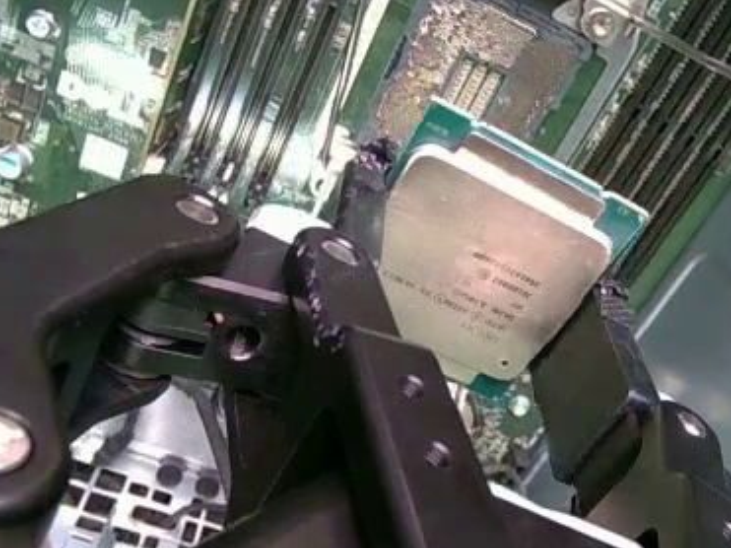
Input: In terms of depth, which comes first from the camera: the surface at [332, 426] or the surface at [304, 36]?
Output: surface at [332, 426]
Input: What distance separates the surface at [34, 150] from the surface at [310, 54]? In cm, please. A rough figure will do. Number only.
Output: 9
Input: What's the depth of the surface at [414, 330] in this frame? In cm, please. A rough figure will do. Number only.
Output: 15
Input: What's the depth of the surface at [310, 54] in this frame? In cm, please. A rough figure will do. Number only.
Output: 23
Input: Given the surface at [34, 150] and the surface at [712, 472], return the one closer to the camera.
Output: surface at [712, 472]
